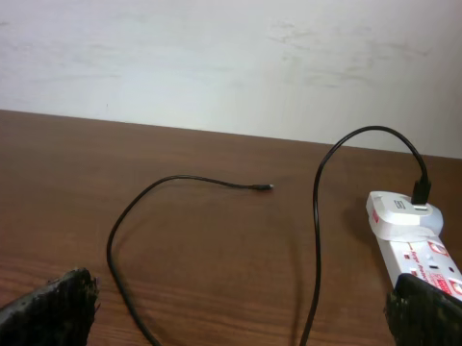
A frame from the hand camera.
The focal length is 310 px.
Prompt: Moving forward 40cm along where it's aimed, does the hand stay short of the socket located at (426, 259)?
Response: No.

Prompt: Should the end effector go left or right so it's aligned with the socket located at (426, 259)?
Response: Right.

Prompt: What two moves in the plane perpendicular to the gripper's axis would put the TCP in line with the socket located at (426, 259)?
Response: Right: 18.3cm, then down: 14.1cm.

